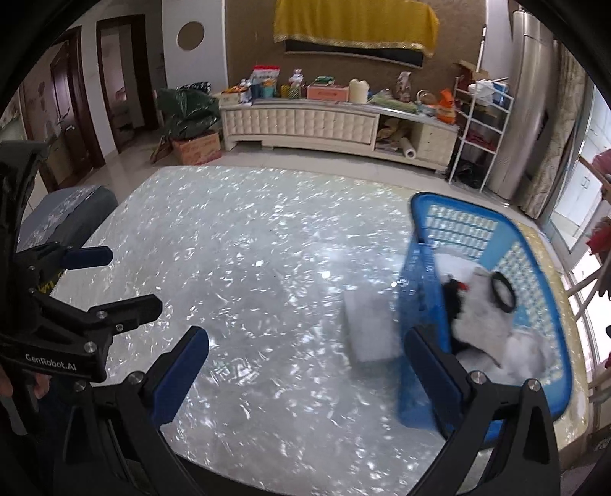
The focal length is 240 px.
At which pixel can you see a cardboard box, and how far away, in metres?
(196, 147), 1.322 metres

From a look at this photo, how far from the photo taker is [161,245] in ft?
1.15

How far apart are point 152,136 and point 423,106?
9.799ft

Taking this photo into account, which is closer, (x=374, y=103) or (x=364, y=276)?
(x=364, y=276)

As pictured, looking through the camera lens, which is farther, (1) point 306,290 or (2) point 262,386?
(1) point 306,290

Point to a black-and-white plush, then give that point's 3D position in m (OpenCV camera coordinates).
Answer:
[481,305], at (0.153, 0.039, 0.161)

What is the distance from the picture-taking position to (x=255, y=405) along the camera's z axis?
0.669 feet

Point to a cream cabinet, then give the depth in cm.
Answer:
(337, 122), 131.8 cm

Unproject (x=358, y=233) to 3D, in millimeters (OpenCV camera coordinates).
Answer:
(83, -45, 375)

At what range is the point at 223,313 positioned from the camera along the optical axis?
27.4cm

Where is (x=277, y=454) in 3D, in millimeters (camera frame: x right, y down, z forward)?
(-30, 190, 170)

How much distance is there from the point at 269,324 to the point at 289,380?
73mm

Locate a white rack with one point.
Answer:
(481,125)

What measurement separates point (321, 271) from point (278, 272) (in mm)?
60

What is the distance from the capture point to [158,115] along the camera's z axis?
227.5 centimetres

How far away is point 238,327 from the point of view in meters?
0.26

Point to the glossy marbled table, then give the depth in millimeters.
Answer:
(247,267), 324 millimeters

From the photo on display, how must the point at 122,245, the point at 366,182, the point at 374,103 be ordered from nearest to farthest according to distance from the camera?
the point at 122,245 → the point at 366,182 → the point at 374,103

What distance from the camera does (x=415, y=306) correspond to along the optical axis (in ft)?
0.64

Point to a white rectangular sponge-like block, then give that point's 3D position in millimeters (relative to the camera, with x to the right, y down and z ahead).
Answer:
(369, 328), at (68, 75, 244)

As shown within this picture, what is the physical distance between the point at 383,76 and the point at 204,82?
4.485 ft

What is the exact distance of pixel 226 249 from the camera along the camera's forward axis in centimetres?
34.5

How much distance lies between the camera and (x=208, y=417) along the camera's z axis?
0.619 feet
